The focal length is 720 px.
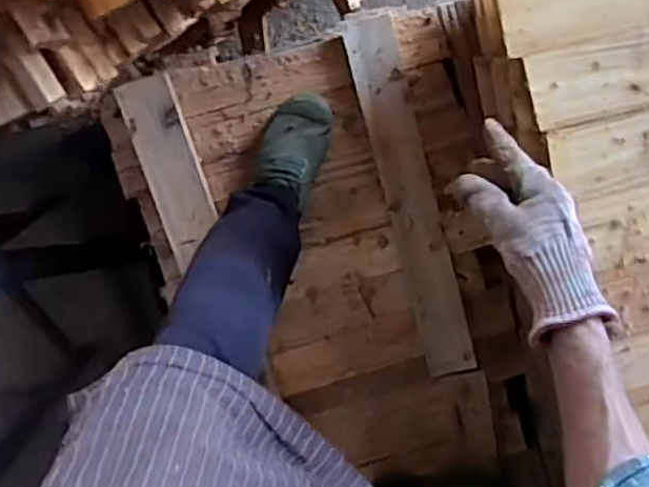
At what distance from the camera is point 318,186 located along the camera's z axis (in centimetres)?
108.5

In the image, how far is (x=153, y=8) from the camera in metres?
0.787

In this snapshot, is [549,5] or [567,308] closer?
[567,308]

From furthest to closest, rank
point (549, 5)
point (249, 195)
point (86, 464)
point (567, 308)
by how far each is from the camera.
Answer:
point (249, 195) > point (549, 5) > point (86, 464) > point (567, 308)

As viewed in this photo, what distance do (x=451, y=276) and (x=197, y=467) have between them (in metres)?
0.630

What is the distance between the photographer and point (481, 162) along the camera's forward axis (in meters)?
0.579

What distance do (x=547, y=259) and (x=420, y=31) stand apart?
24.69 inches

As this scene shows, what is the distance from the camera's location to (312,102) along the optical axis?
3.383ft

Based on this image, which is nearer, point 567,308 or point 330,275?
point 567,308

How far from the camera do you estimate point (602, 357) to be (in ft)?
1.538

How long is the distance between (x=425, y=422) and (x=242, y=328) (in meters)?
0.599

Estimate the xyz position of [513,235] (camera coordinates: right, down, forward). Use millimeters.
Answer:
(132, -6, 493)

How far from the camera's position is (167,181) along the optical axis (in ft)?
3.515

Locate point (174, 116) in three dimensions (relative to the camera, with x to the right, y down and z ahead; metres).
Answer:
(-0.213, -0.186, 1.051)

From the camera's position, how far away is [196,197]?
42.39 inches

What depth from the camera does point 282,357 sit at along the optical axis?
1.174 metres

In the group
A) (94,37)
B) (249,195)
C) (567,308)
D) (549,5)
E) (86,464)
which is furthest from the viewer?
(249,195)

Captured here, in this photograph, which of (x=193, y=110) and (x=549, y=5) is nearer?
(x=549, y=5)

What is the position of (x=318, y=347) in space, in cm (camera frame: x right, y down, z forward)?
(-0.6, 15.7, 116.5)

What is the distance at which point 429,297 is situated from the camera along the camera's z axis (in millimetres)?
1111

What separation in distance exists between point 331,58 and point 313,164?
155 millimetres

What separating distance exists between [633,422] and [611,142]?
28.2 cm

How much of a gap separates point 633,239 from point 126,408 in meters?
0.462
